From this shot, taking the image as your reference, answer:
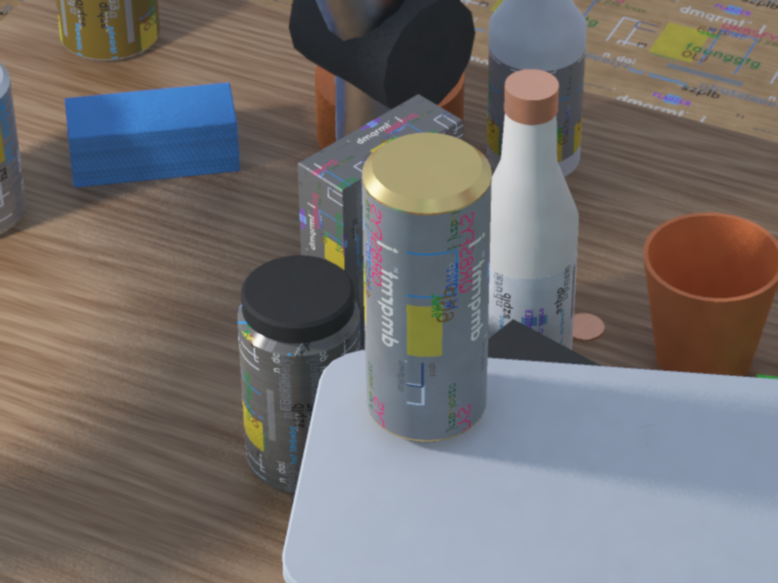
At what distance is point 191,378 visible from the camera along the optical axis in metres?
1.523

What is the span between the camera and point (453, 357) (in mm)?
1032

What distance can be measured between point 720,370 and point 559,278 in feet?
0.461

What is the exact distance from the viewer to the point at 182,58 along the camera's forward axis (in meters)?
1.791

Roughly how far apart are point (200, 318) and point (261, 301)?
0.201m

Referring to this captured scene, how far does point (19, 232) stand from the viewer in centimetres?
163.6

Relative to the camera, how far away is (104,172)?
1.668 meters

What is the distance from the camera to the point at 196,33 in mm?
1817

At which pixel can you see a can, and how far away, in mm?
(426, 285), 1003 mm

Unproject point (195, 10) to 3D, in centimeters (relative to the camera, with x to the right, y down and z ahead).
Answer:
(-14.5, -21.2, 184.0)

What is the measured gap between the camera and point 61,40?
180.0cm

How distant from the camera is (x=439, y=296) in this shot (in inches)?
39.69

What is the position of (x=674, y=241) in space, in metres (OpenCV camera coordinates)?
(0.177, -0.031, 1.516)

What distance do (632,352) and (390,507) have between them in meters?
0.529

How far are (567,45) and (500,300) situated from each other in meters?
0.248

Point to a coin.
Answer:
(586, 327)

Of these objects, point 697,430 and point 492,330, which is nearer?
point 697,430

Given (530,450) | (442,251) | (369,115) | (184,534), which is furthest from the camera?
(369,115)
